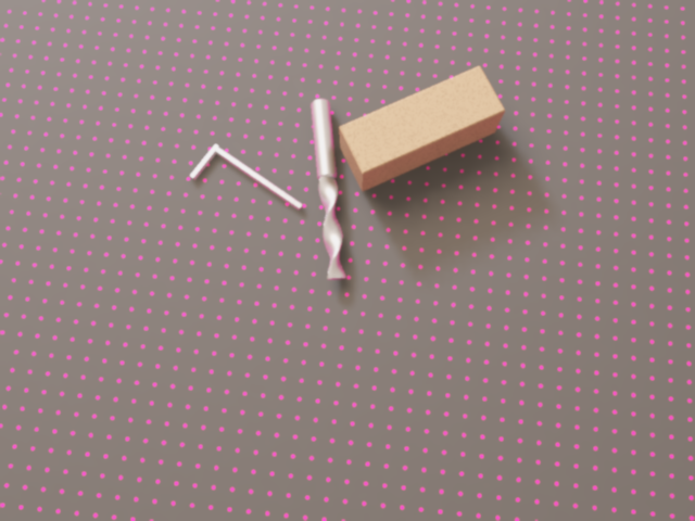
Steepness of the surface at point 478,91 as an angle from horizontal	0 degrees
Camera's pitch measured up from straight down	13 degrees
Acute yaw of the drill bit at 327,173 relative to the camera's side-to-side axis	84 degrees
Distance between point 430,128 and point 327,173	3 inches
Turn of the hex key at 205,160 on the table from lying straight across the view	35 degrees
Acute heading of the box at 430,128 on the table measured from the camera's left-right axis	25 degrees
